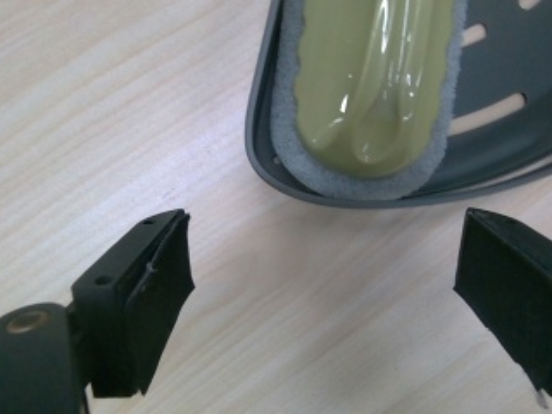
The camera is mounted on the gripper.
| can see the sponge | yes |
